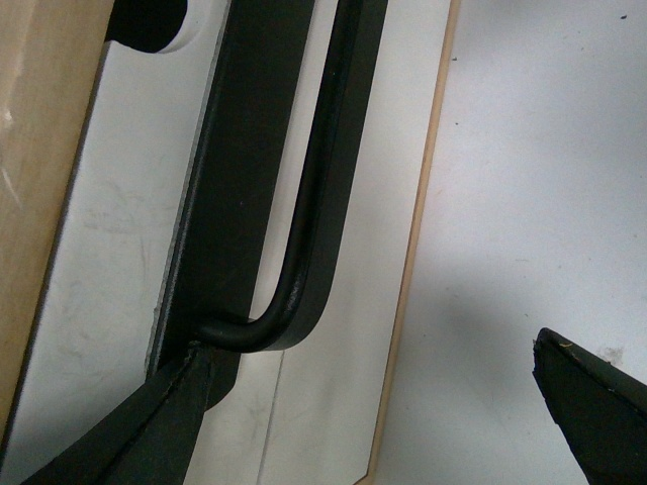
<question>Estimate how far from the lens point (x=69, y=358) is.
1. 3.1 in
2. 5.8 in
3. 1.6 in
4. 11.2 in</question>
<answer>1.</answer>
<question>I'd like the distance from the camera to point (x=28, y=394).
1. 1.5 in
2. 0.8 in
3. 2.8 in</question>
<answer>3.</answer>
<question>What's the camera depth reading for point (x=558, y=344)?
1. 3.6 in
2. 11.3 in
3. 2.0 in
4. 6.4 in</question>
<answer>1.</answer>
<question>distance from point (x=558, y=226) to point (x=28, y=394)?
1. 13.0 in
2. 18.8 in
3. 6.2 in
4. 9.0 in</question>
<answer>4.</answer>
